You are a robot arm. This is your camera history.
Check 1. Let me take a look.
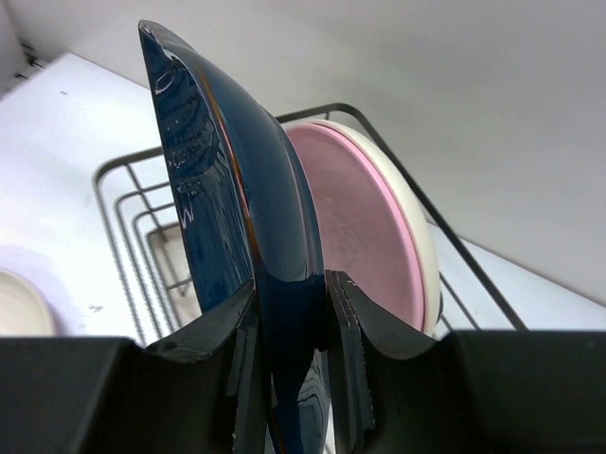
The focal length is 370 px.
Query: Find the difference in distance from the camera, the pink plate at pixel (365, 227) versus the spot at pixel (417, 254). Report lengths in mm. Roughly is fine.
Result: 55 millimeters
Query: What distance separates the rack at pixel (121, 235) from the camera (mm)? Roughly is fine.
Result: 411 millimeters
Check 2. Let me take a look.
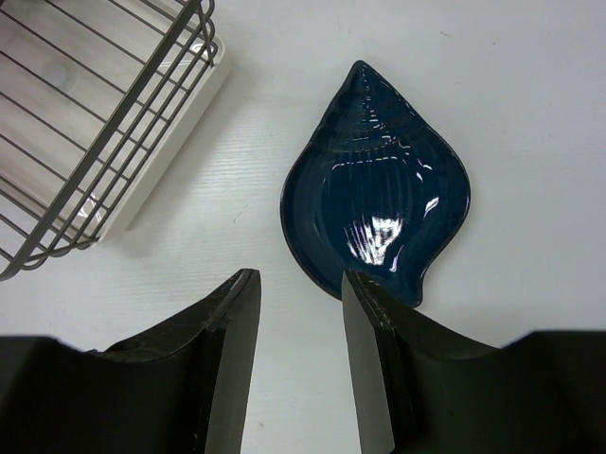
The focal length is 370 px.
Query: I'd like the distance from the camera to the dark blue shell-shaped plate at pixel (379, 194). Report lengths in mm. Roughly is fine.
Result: 326 millimeters
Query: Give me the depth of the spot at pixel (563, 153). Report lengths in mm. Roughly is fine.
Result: 340 millimeters
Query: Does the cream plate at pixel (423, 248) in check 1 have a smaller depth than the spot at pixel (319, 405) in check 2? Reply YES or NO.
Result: YES
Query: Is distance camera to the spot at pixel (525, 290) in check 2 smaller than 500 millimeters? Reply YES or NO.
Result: YES
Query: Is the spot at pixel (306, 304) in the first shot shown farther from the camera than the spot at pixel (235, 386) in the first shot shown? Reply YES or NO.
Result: YES
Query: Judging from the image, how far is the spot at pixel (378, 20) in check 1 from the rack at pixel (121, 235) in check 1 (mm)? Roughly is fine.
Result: 340 millimeters
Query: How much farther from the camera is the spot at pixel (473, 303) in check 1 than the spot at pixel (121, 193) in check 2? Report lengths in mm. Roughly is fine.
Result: 126 millimeters
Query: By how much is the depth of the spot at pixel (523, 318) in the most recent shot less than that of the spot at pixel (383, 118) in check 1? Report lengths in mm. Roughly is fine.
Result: 64 millimeters
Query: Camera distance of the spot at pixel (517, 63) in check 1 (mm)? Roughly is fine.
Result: 305 millimeters
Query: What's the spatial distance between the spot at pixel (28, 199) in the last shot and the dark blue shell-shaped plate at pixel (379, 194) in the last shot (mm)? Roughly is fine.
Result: 338 millimeters
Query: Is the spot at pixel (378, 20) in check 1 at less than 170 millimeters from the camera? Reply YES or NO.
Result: NO
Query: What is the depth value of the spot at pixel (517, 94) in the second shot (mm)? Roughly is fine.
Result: 344 millimeters
